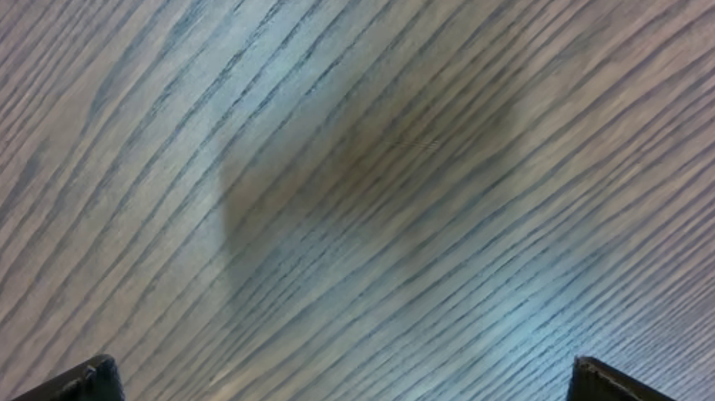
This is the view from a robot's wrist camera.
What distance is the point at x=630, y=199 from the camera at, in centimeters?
18.8 cm
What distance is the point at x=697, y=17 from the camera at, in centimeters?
17.3 cm
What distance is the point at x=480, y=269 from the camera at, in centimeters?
19.4 cm
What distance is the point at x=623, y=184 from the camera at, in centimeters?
18.7 cm
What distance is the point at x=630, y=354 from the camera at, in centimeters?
20.4 cm
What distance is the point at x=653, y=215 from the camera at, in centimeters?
19.0 cm
